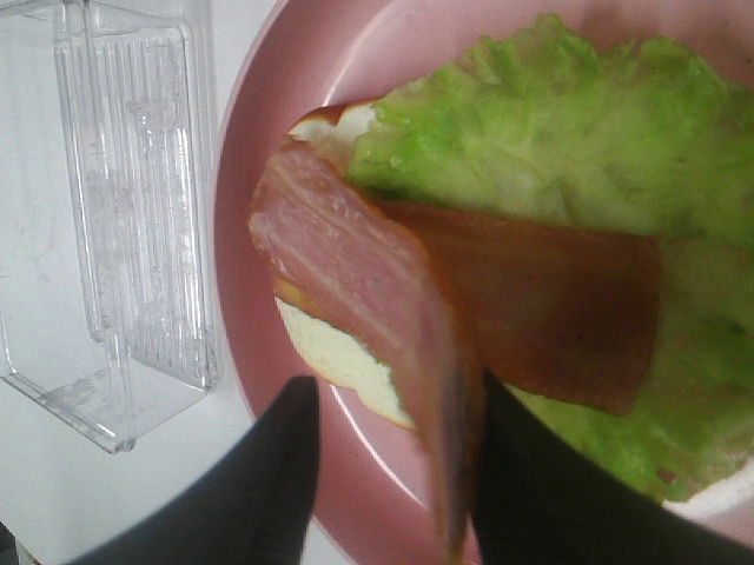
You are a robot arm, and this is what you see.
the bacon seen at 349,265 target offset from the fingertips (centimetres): 0.7 left, 1.4 up and 4.9 forward
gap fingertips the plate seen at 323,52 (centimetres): 11.6
